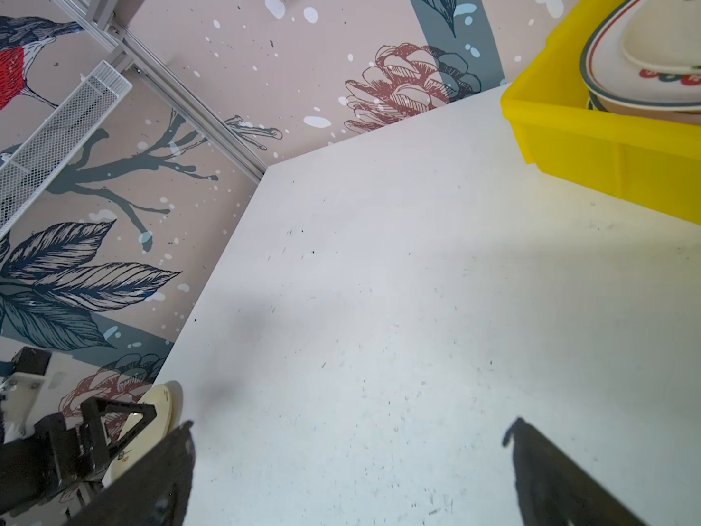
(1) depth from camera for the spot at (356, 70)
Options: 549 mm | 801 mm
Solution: 549 mm
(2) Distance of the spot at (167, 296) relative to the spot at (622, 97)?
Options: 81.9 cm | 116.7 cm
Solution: 81.9 cm
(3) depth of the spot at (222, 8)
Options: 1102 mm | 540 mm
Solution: 540 mm
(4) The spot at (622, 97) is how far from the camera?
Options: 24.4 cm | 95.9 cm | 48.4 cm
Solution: 24.4 cm
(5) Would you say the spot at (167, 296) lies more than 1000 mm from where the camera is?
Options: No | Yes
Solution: No
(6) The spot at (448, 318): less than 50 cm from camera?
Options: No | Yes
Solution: Yes
